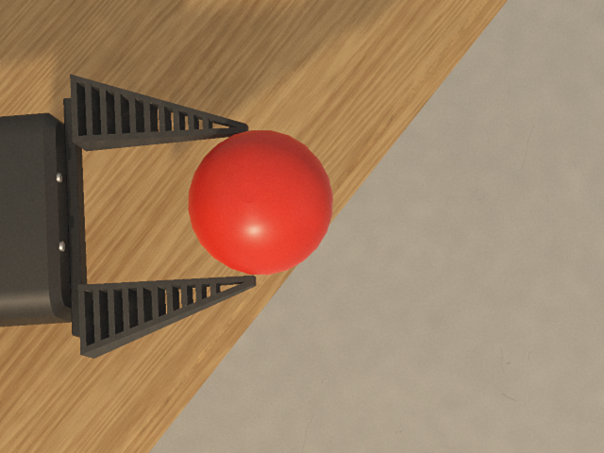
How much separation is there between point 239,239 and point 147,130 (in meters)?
0.08

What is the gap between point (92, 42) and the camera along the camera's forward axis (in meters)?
1.26

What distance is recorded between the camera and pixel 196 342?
45.65 inches

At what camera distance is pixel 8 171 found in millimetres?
1030

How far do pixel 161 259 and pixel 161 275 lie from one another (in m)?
0.01

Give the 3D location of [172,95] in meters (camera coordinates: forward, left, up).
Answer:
(1.237, 0.076, 0.077)

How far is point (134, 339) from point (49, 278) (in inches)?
2.21

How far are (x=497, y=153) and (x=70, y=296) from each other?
1080mm

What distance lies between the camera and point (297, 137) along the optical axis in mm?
1217

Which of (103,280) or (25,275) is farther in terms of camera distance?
(103,280)

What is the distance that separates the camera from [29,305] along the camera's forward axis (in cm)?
102.2

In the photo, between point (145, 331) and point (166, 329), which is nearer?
point (145, 331)

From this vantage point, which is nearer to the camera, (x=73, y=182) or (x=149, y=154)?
(x=73, y=182)

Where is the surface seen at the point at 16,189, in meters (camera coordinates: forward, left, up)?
(1.028, 0.139, 0.018)

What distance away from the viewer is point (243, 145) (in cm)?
101.3

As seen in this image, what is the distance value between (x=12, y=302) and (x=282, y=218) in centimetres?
13.9

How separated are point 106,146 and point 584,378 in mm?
978

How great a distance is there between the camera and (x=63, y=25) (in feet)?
4.15

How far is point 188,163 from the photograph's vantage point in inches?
47.79

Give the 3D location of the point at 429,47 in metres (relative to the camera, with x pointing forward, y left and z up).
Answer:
(1.239, -0.075, 0.105)

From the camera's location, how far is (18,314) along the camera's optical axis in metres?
1.03
